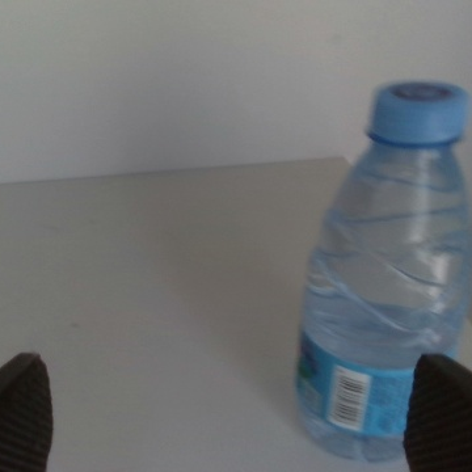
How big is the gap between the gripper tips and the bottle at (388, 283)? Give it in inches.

5.1 in

